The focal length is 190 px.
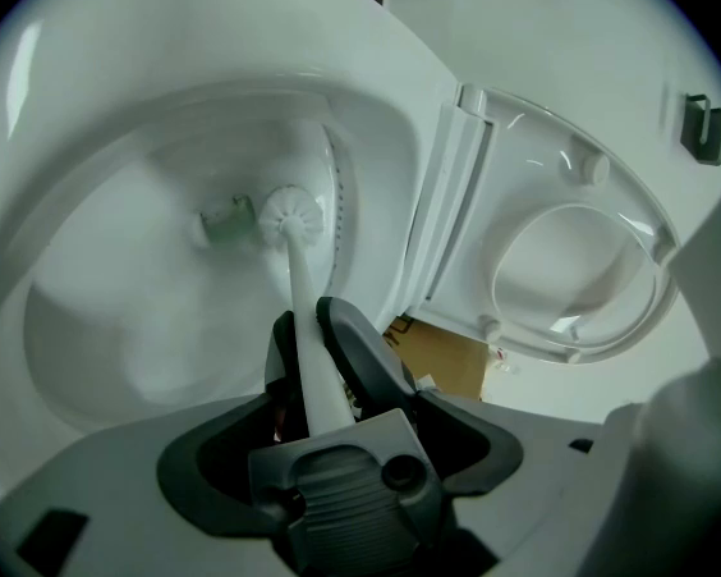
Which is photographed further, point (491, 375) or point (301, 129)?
point (491, 375)

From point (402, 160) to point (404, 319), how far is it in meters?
0.337

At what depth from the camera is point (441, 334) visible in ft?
1.380

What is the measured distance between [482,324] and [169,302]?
1.733 ft

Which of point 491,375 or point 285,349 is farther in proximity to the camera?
point 491,375

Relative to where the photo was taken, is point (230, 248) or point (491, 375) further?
point (491, 375)

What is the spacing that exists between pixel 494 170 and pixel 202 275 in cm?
44.3

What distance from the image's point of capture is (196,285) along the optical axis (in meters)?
0.237

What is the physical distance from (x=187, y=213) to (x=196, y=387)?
0.244m

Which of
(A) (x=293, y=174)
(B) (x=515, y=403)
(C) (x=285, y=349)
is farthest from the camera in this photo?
(B) (x=515, y=403)

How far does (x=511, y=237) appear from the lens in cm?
22.3

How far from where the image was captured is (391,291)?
293 mm

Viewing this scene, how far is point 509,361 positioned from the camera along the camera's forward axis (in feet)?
1.855

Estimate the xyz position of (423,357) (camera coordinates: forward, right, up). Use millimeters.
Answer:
(368, 129, -138)

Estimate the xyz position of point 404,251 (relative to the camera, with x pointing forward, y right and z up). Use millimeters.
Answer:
(262, 61, 51)

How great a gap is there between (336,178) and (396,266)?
0.494 feet

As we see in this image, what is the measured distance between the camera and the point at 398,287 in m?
0.301

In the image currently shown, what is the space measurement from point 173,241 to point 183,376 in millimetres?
189

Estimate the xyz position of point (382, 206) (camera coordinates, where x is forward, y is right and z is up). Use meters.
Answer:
(0.234, 0.029, 0.103)

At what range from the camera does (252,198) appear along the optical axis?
0.921 ft

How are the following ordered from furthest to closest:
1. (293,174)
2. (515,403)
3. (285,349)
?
(515,403) → (293,174) → (285,349)

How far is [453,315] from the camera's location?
37.6 cm

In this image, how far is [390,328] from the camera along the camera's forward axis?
1.351 ft
